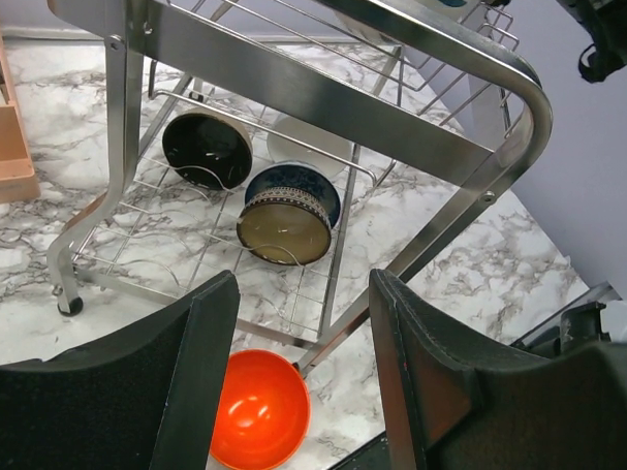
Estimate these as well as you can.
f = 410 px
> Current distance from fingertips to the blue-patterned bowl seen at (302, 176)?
33.2cm
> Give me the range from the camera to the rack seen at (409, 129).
20.7cm
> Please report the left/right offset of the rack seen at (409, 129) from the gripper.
5.2cm right
